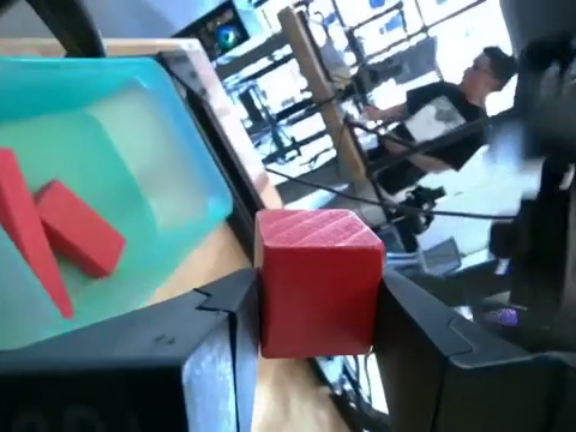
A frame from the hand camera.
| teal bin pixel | (187, 143) |
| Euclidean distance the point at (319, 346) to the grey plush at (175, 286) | Not in the image |
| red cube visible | True |
